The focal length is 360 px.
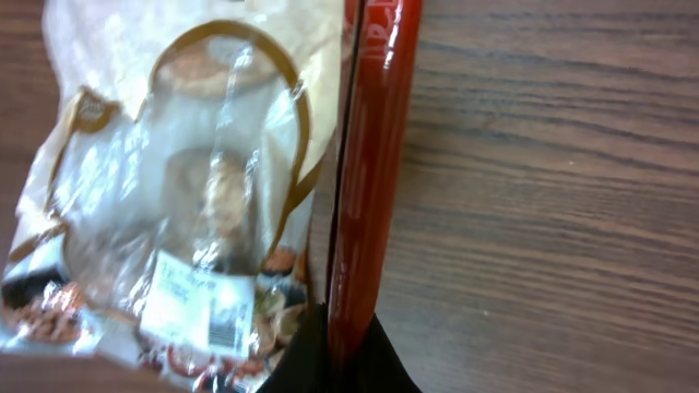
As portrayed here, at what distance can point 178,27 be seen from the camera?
0.13 m

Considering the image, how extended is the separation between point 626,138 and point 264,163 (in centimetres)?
14.0

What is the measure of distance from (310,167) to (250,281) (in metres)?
0.05

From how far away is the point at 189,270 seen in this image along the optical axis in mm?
141

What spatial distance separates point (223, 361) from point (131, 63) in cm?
12.5

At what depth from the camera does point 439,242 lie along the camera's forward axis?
15.5cm

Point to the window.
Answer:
(209,186)

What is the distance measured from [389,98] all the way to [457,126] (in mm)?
84

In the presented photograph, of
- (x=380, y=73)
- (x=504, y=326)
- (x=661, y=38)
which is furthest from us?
(x=504, y=326)

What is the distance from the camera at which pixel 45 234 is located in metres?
0.16

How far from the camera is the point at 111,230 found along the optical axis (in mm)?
150

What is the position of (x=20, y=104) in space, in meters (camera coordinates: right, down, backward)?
(-0.172, -0.048, -0.185)

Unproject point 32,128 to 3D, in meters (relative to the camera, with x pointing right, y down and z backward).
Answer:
(-0.167, -0.035, -0.186)

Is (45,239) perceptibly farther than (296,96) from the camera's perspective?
Yes

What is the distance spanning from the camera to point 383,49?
6.9 cm

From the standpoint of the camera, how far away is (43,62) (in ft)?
0.58

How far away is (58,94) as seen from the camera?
0.18 m

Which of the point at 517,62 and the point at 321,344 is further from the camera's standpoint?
the point at 517,62
